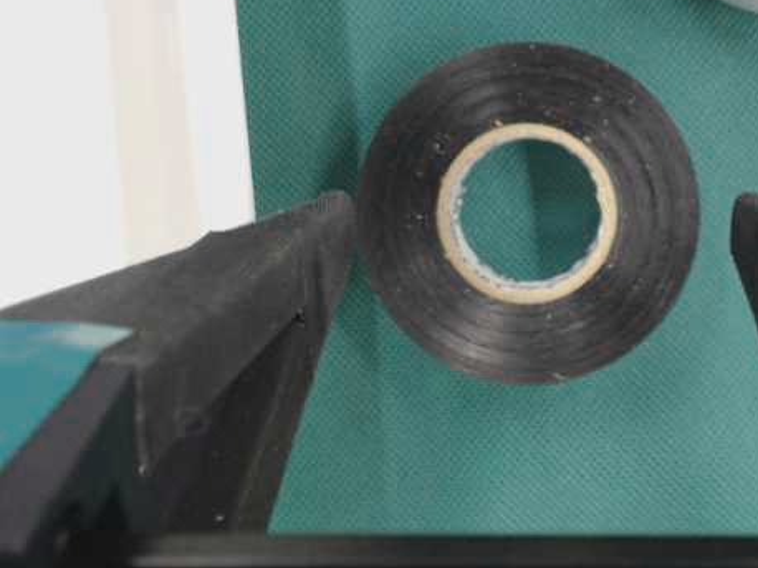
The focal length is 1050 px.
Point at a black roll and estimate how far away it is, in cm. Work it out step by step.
Location: (560, 338)
Edges: (527, 45), (527, 381)
Size in pixels = 381 - 45 = 336 px
Physical size: about 6.8 cm
Distance = focal length * physical size / size in pixels = 1050 * 6.8 / 336 = 21.2 cm
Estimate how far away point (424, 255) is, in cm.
21.5
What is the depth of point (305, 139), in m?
0.233
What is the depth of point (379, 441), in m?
0.232
